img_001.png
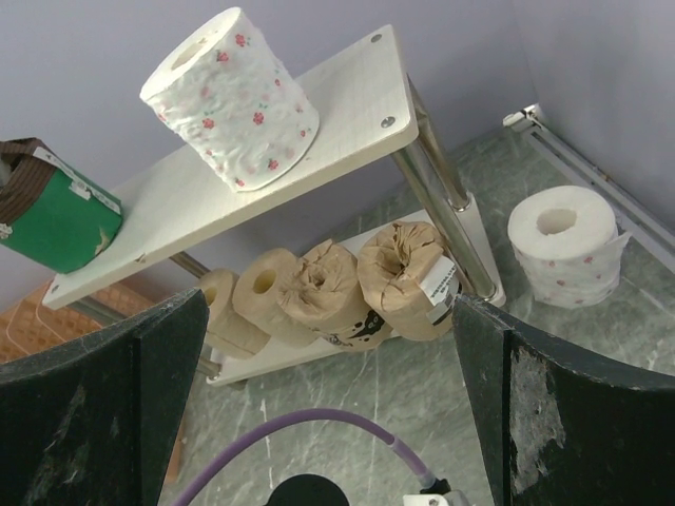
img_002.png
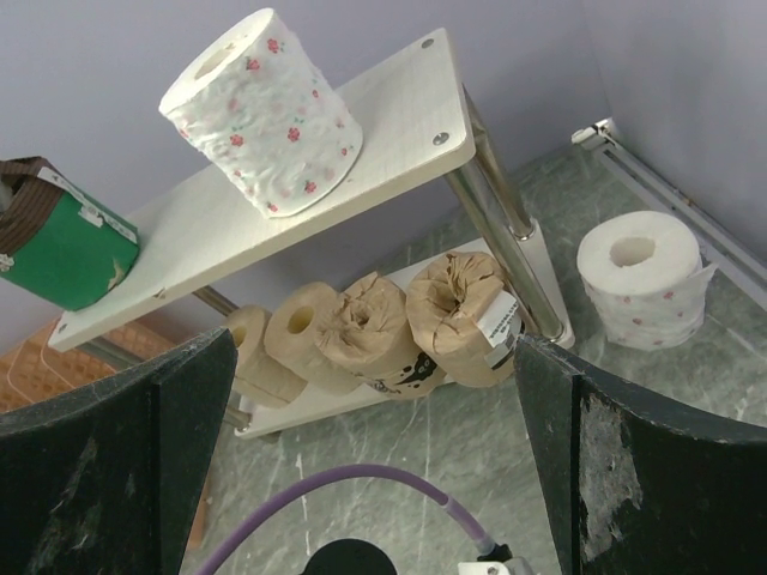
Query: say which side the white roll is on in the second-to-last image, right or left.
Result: Left.
